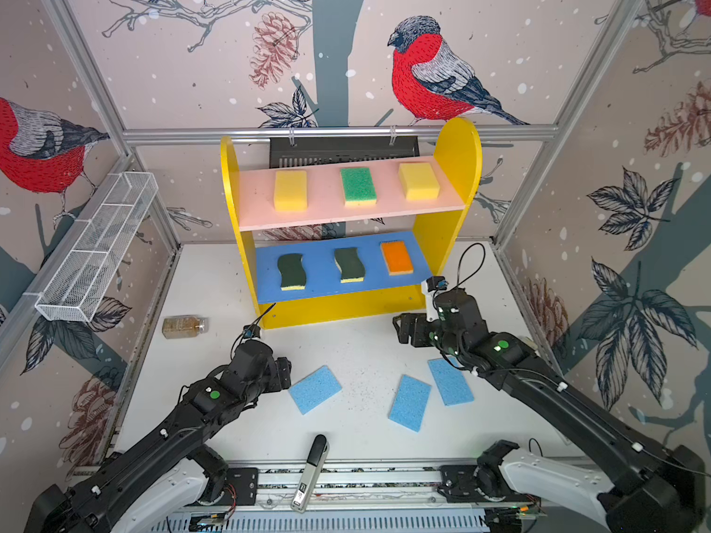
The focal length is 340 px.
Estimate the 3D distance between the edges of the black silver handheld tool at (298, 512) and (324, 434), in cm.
15.5
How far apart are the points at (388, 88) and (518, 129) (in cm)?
39.2
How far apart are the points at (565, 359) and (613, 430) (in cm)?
60.4
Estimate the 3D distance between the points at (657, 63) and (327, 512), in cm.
112.2
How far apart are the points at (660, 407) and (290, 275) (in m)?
0.833
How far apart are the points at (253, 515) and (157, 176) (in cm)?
95.0
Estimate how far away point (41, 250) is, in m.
0.710
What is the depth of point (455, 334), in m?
0.604
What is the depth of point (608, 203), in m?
0.780
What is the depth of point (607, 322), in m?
0.791
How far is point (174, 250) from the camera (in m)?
1.263
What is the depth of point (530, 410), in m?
0.516
